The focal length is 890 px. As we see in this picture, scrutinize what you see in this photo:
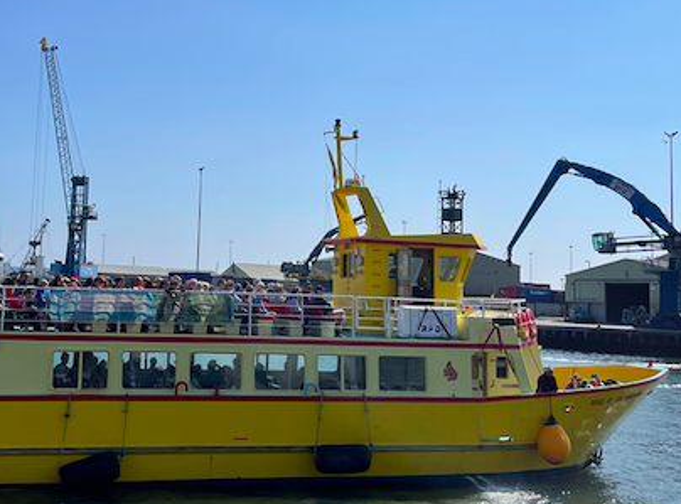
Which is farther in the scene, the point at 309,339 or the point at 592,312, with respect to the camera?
the point at 592,312

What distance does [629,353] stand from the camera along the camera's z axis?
64.8 meters

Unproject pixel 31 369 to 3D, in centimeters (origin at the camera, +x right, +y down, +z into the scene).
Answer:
(-594, 229, 1676)

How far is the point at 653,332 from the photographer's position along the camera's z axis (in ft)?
216

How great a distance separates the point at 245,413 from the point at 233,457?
883mm

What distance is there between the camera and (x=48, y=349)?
55.2 feet

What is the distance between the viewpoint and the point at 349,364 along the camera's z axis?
19.0m

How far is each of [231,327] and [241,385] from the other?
1153mm

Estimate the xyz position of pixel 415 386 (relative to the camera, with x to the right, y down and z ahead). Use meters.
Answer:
(1.49, 2.79, 19.45)

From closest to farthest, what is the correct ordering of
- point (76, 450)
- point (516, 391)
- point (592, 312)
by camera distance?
point (76, 450)
point (516, 391)
point (592, 312)

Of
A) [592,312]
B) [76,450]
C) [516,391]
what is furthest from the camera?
[592,312]

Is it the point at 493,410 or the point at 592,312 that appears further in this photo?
the point at 592,312

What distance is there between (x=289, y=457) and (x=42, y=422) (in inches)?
195

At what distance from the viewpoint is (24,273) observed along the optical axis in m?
26.0

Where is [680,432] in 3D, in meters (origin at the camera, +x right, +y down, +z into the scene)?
(10.41, 5.52, 30.46)

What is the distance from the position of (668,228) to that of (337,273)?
52.6 meters

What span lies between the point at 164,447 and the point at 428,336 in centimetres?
612

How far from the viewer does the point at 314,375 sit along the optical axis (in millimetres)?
18762

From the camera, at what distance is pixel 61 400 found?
16.9m

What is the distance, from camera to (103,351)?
17231mm

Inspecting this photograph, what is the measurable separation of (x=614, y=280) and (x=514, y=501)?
215 feet

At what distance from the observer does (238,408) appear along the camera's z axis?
18035 mm
